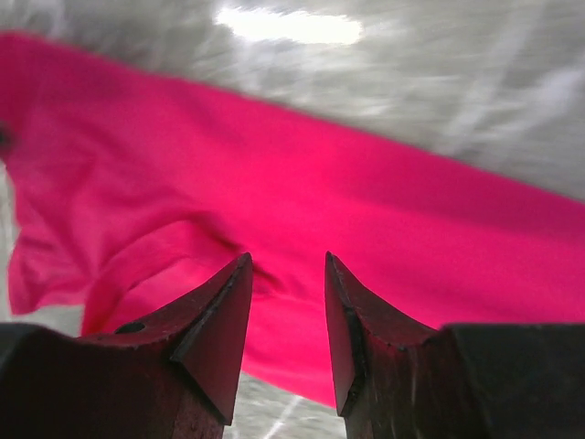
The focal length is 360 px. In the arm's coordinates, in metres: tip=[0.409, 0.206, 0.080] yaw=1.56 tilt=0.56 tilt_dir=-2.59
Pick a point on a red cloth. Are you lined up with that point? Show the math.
Red cloth: pixel (149, 178)
Going straight down, the gripper lands at: (324, 211)
Error right in the image ≈ -0.108 m
Error up in the image ≈ 0.012 m
Image right, in the arm's axes = (cos(yaw), sin(yaw)) = (cos(1.56), sin(1.56)) = (0.011, 1.000)
Image up, in the arm's axes = (-sin(yaw), cos(yaw)) = (-1.000, 0.011)
Move = error right · image right + error up · image up = -0.108 · (0.011, 1.000) + 0.012 · (-1.000, 0.011) = (-0.013, -0.108) m
New position = tip + move = (0.409, 0.206) + (-0.013, -0.108) = (0.396, 0.098) m
Length of the move = √((-0.013)² + (-0.108)²) = 0.109 m
Lined up (within 0.02 m)? 0.109 ≥ 0.02, so no
